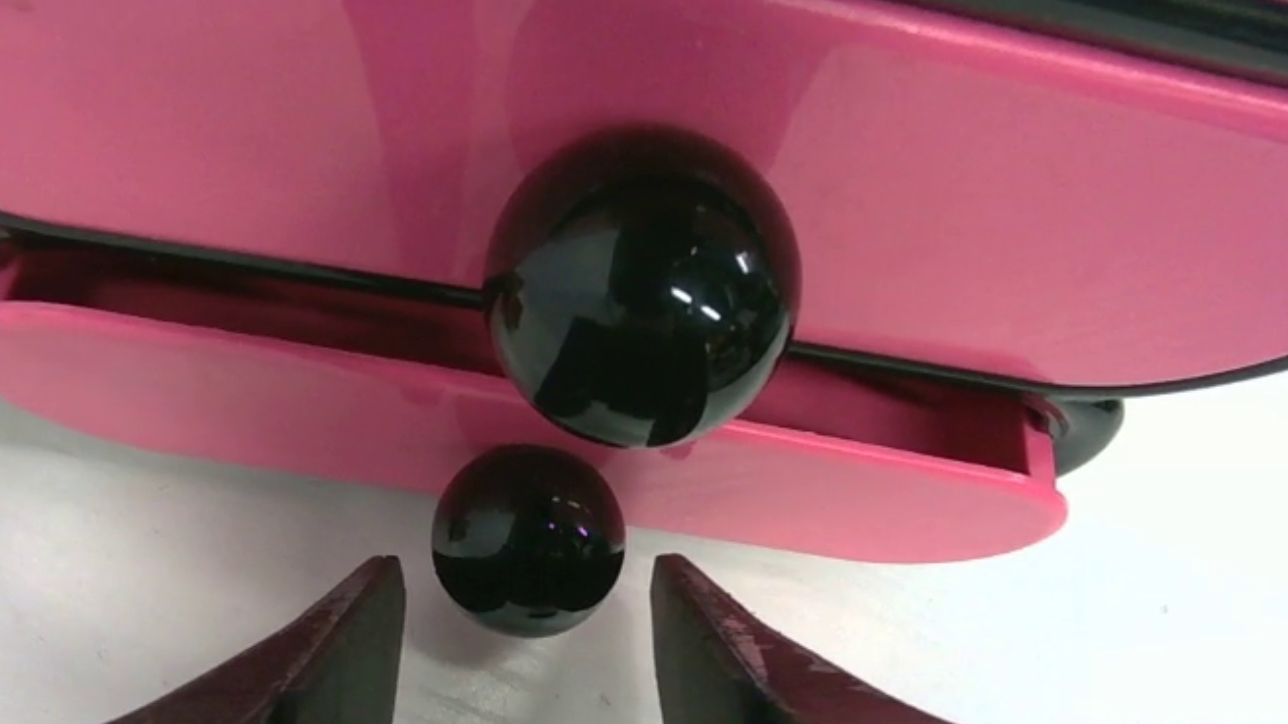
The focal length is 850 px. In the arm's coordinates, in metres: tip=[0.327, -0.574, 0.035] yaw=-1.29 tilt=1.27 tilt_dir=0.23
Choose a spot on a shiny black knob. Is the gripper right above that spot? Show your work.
Shiny black knob: at (527, 524)
Spot straight below the gripper: (526, 573)
Gap right in the image ≈ -0.004 m
Gap up in the image ≈ -0.001 m
Image right, in the arm's axes = (cos(yaw), sin(yaw)) = (cos(-1.29), sin(-1.29)) = (0.277, -0.961)
Image up, in the arm's axes = (-sin(yaw), cos(yaw)) = (0.961, 0.277)
Move = gap right * image right + gap up * image up = -0.004 * (0.277, -0.961) + (-0.001) * (0.961, 0.277) = (-0.002, 0.004) m
New position = tip + move = (0.327, -0.574) + (-0.002, 0.004) = (0.325, -0.570) m
Length of the move = sqrt((-0.002)^2 + 0.004^2) = 0.004 m
Lined up (within 0.02 m)? 0.004 < 0.02, so yes
